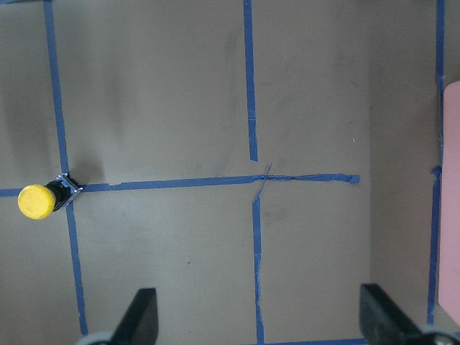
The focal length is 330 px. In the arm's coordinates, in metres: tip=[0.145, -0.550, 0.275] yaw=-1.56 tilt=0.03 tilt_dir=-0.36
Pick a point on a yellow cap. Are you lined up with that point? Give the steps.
Yellow cap: at (36, 199)
Where the gripper would land: (240, 202)
Error right in the picture ≈ -0.217 m
Error up in the picture ≈ 0.022 m
Picture right, in the arm's axes = (cos(yaw), sin(yaw)) = (cos(-1.56), sin(-1.56)) = (0.011, -1.000)
Picture up, in the arm's axes = (-sin(yaw), cos(yaw)) = (1.000, 0.011)
Move = error right × picture right + error up × picture up = -0.217 × (0.011, -1.000) + 0.022 × (1.000, 0.011) = (0.020, 0.217) m
New position = tip + move = (0.145, -0.550) + (0.020, 0.217) = (0.165, -0.333) m
Distance to move = √(0.020² + 0.217²) = 0.218 m
Lined up (within 0.02 m)? 0.218 ≥ 0.02, so no
